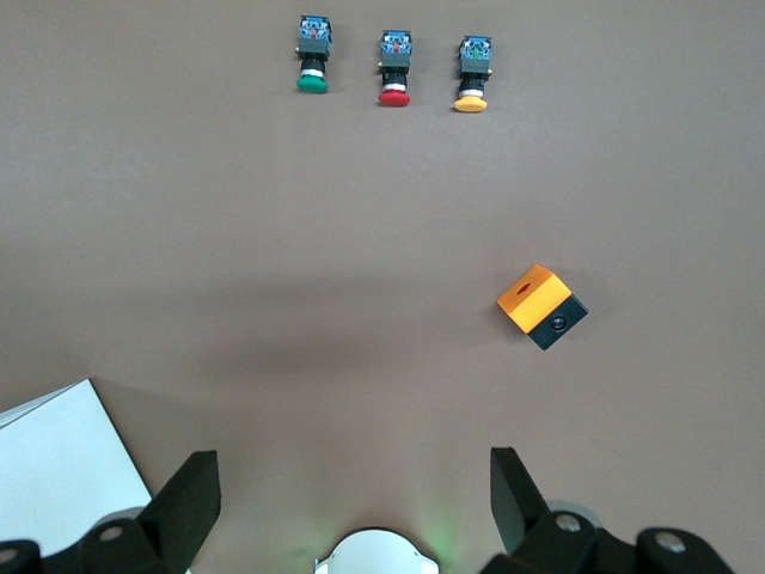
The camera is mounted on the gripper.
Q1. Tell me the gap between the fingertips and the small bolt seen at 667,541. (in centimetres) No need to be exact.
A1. ~10 cm

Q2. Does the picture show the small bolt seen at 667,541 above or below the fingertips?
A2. below

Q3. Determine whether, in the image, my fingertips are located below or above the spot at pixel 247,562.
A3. above

